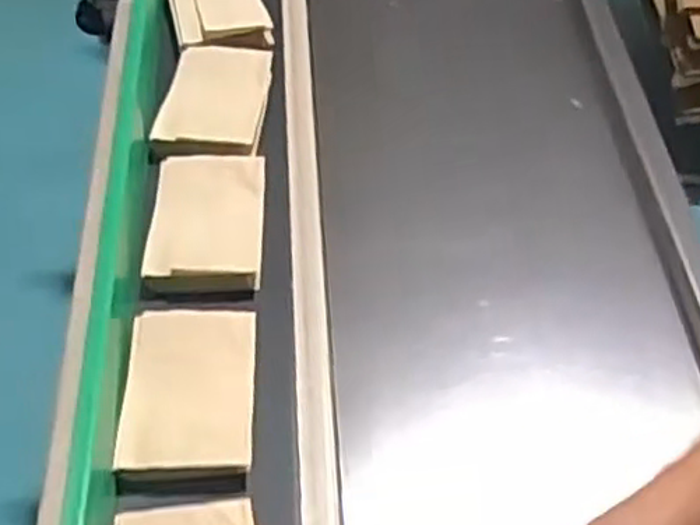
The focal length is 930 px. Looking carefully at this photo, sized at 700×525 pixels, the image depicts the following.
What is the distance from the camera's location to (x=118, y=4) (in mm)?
821

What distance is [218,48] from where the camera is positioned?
73.6 cm

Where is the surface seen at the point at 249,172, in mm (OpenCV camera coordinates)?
(-70, -63, 645)

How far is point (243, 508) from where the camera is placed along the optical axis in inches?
19.21

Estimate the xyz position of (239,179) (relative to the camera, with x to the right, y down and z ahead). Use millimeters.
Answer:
(-77, -58, 645)

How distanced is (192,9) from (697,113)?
46.65 inches

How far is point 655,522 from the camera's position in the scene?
36.3 cm

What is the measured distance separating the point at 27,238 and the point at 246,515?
212.5cm

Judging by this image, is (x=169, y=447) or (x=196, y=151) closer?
(x=169, y=447)

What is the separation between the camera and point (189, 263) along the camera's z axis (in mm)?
593

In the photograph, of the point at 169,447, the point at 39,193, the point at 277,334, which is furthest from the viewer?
the point at 39,193

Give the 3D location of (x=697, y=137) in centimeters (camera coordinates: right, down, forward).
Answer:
(62.7, -22.5, 165.8)

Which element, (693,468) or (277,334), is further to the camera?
(277,334)

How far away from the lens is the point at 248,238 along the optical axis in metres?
0.61

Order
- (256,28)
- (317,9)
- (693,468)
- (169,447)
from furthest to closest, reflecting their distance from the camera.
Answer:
(317,9)
(256,28)
(169,447)
(693,468)

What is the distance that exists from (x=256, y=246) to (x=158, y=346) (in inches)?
3.82

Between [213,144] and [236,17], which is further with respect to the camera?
[236,17]

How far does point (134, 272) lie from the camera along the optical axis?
600 mm

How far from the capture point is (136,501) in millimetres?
524

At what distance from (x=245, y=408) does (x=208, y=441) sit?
27 mm

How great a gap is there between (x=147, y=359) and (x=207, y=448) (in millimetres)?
69

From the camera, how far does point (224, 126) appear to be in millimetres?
677

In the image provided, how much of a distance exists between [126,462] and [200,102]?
0.29 metres
